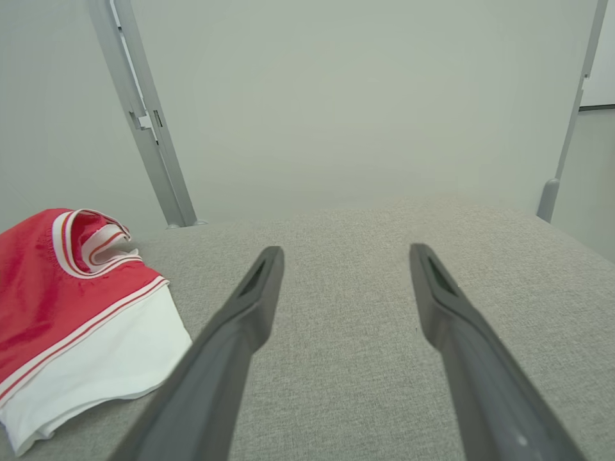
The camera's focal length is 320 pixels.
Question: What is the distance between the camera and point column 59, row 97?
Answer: 658 mm

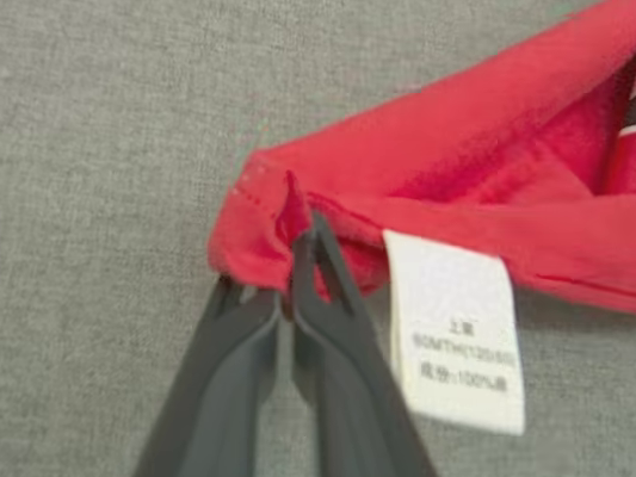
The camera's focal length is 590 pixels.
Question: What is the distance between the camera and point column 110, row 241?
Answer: 148 mm

